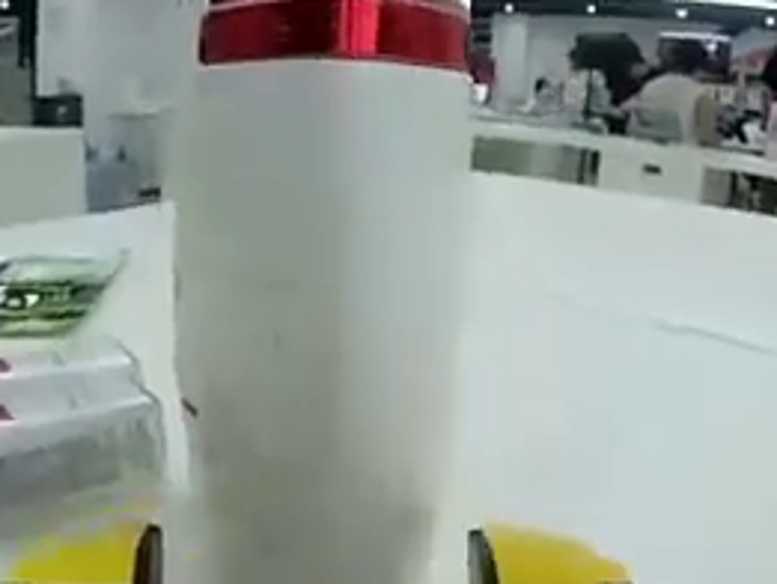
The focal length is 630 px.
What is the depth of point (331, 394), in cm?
9.6
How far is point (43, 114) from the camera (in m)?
4.143
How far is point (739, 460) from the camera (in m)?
0.182
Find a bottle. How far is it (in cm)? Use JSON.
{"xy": [320, 141], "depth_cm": 8.8}
